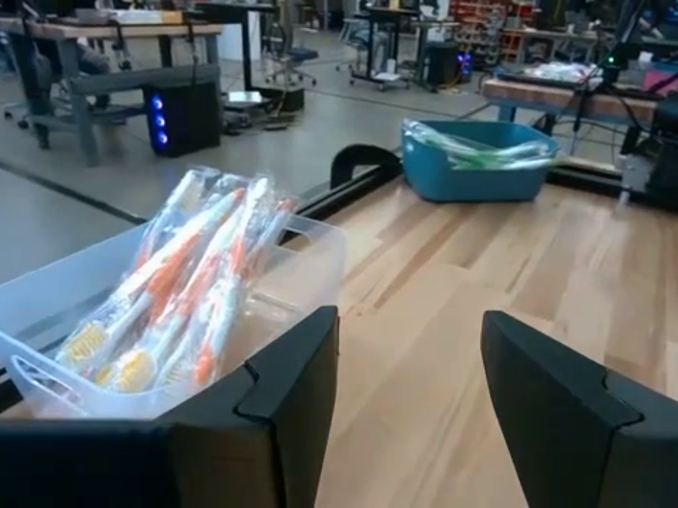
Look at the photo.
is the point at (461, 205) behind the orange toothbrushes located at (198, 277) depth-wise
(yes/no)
yes
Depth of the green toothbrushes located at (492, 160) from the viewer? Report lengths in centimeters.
~60.9 centimeters
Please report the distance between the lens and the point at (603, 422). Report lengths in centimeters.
~5.7 centimeters
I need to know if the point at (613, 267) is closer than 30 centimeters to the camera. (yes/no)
no
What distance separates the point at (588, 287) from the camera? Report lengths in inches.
~17.1 inches
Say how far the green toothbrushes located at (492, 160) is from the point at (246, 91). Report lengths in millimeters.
~4784 millimeters
